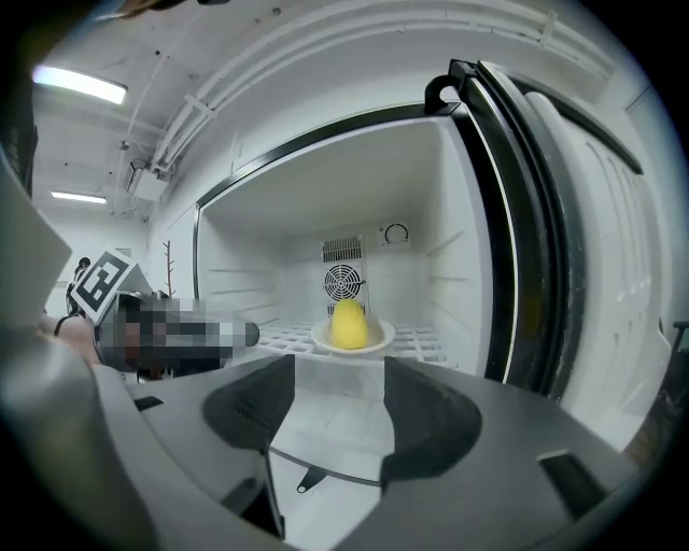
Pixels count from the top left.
Input: between pixel (393, 200) and the round fan grille near (342, 283) which is further from camera
Output: round fan grille near (342, 283)
Input: Please give distance of the round fan grille near (342, 283) from pixel (287, 257). Answer in cm.
Output: 16.6
Input: How far does pixel (419, 280) lie from the point of view of this shot in cm?
Output: 30.9
Input: Would you say pixel (458, 212) or pixel (321, 180) is farther from the camera?
Output: pixel (321, 180)
Input: Depth estimate for pixel (465, 368), please. Answer in cm.
Output: 11.9
